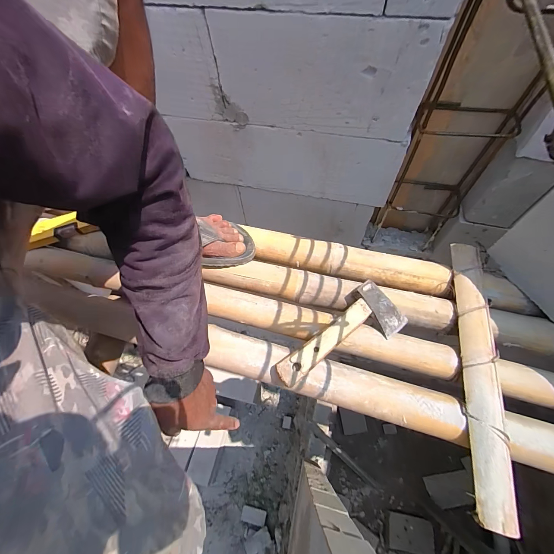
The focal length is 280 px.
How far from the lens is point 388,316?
472 mm

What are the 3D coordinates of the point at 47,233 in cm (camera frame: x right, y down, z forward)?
(-47.8, -9.0, 57.5)

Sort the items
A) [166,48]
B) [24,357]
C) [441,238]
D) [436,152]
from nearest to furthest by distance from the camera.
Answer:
1. [24,357]
2. [166,48]
3. [436,152]
4. [441,238]

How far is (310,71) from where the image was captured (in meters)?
0.520

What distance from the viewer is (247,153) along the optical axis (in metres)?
0.717

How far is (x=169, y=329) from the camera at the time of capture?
29.3 centimetres

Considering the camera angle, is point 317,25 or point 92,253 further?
point 92,253

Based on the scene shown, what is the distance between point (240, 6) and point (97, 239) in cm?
50.7

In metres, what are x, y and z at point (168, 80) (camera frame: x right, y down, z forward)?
(-0.234, -0.422, 0.595)

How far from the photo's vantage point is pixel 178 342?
0.977 ft

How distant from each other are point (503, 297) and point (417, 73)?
1.395 ft

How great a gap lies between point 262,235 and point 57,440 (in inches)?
17.70

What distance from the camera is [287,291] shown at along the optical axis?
52.7cm

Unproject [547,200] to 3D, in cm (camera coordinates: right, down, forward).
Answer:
(40.8, -11.6, 41.7)

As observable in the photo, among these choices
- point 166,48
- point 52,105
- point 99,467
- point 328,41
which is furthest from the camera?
point 166,48

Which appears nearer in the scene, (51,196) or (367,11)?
(51,196)

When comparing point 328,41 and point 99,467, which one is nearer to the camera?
point 99,467

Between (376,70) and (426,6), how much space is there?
3.87 inches

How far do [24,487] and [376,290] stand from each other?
0.469 meters

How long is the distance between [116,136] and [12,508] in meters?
0.251

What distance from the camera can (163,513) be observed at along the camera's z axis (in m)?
0.214

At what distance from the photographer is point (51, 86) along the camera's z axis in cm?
14.1

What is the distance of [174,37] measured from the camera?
521 mm
